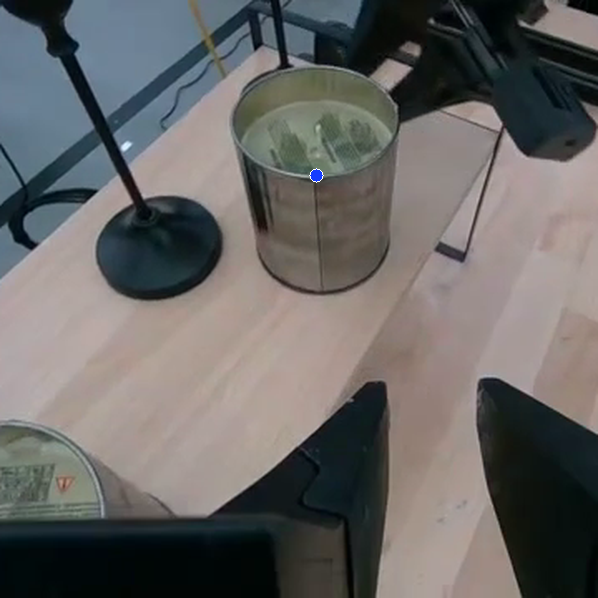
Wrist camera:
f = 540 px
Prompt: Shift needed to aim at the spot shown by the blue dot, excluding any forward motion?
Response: Slide 37 mm to the left and 29 mm up.

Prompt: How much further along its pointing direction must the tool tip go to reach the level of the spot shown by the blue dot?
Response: 137 mm ahead.

